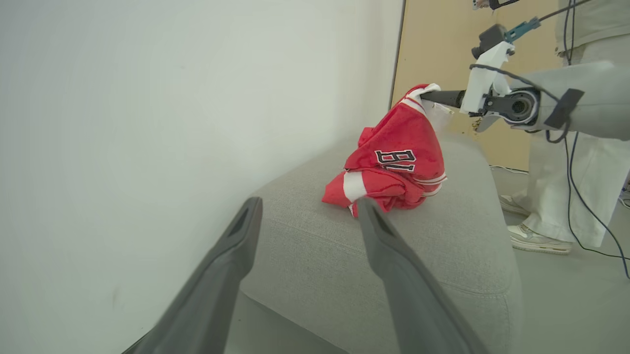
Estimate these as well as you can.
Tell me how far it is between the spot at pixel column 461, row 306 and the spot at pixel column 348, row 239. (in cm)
18.1
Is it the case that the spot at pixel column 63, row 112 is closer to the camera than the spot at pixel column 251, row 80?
Yes.
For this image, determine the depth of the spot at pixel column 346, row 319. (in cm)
40.1
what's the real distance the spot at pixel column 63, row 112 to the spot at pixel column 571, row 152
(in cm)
126.1
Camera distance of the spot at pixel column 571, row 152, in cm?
73.7
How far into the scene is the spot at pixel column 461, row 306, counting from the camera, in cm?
31.7
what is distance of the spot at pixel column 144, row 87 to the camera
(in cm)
41.4
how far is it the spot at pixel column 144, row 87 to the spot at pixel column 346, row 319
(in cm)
53.1
